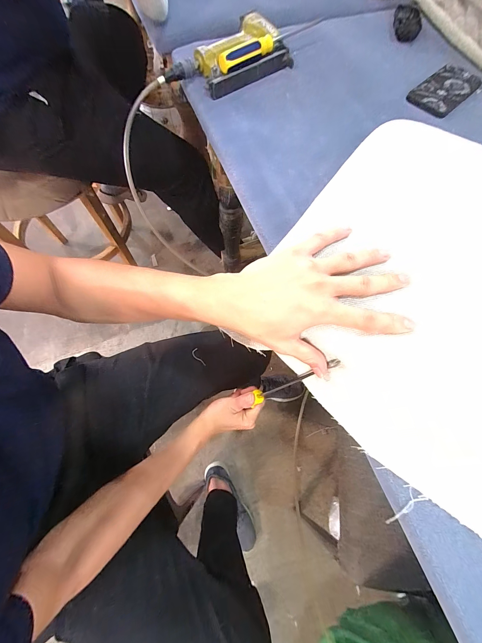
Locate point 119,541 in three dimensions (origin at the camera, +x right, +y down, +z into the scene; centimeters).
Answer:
(-16.5, 30.0, 35.9)

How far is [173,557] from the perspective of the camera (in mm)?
454

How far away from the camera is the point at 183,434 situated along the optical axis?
457mm

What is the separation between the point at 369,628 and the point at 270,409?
0.60 meters

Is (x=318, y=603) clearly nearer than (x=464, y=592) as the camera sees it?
No

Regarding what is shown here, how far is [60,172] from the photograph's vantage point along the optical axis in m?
0.65

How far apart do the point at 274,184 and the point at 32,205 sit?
69.1 cm

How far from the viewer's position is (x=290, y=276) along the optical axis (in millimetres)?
244

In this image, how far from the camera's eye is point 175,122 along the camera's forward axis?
1144 mm

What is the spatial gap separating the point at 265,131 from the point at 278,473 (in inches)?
39.56

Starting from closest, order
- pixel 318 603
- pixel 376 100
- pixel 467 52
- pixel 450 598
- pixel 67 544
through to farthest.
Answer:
pixel 450 598 < pixel 67 544 < pixel 376 100 < pixel 467 52 < pixel 318 603

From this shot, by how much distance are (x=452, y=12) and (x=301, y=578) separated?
4.938 feet

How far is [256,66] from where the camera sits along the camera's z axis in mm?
471

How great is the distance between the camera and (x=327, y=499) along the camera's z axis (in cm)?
91.3

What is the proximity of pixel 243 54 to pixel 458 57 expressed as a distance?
0.44 meters

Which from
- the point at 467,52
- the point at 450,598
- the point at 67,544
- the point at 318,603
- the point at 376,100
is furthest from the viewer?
the point at 318,603

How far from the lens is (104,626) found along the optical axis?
0.40 meters

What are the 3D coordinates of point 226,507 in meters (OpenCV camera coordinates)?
(-0.038, 0.492, 0.694)

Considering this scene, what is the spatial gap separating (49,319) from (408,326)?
49.24 inches

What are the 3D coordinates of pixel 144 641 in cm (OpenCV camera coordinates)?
(-14.3, 47.4, 39.1)

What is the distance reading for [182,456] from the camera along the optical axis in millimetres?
439

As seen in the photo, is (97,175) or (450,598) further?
(97,175)

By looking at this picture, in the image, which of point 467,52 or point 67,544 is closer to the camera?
point 67,544
